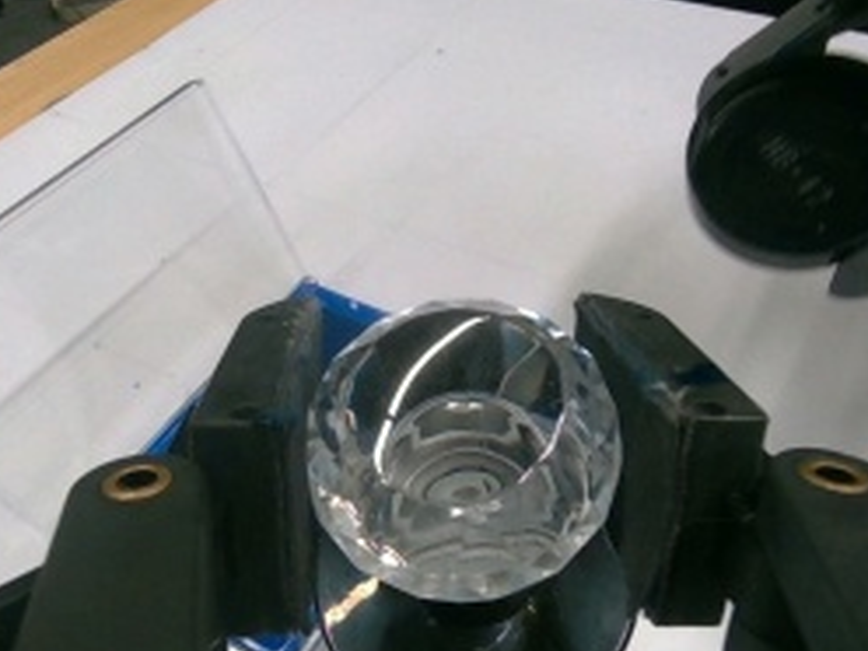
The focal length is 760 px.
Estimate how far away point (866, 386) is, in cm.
28.2
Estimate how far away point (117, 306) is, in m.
0.253
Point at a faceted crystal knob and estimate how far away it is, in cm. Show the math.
Pixel: (463, 435)
Opposite edges: (463, 302), (463, 600)
Size in the image = 600 - 302 = 298 px
Actual size ≈ 3.7 cm
Depth = focal length · actual size / size in the image = 760 · 3.7 / 298 = 9.4 cm
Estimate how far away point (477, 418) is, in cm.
9.5
